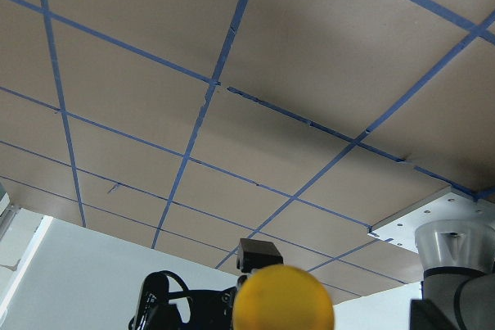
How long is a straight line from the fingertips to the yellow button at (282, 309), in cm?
about 1.9 cm
